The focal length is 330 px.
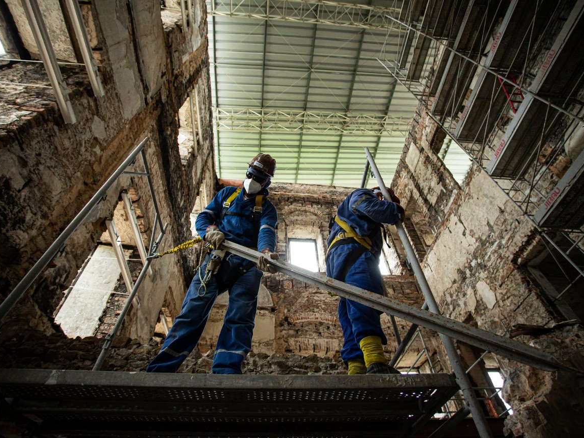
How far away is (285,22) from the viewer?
1183 centimetres

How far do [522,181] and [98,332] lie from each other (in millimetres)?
6239

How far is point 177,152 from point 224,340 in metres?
4.84

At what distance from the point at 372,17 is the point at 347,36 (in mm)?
1030

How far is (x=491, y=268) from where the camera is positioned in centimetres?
537

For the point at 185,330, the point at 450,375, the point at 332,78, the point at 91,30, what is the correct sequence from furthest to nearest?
the point at 332,78, the point at 91,30, the point at 185,330, the point at 450,375

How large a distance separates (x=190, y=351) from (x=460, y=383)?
1.99 m

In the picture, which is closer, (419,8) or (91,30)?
(91,30)

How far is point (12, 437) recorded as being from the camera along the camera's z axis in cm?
201

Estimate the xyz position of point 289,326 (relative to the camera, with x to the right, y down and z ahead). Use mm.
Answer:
(-52, 2466, 7633)

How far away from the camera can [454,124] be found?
693 cm

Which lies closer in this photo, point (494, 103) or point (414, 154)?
point (494, 103)

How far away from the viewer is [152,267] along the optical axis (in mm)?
5322

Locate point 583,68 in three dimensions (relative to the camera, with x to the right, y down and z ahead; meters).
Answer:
(3.47, -1.79, 3.97)

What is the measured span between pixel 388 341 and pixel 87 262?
6.36 meters

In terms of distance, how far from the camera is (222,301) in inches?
313

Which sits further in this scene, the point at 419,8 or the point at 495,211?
the point at 419,8

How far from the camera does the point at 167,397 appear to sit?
1.92 metres

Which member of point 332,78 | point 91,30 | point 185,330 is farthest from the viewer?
point 332,78

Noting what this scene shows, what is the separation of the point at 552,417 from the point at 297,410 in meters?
2.16

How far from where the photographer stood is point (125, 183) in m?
4.69

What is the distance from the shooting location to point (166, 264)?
6.18m

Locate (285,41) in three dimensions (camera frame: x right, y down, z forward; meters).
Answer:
(-0.26, -6.64, 12.40)
